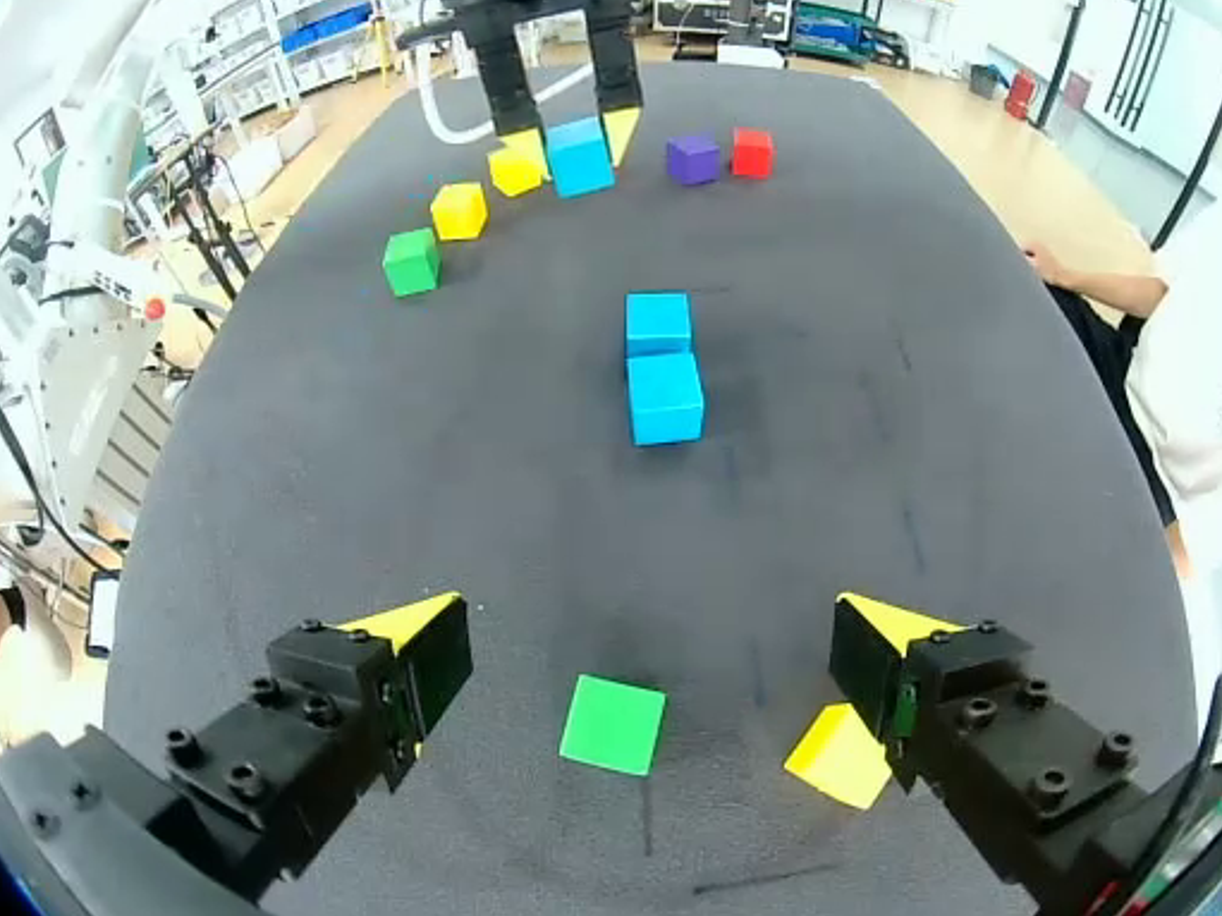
> To pick up the blue cube at (666, 395), how wide is it across (cm)?
3.1
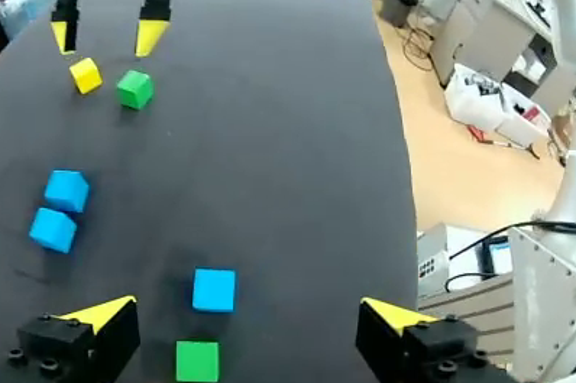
> To pick up the small bright-blue cube at (214, 285), how wide is it across (cm)?
3.0
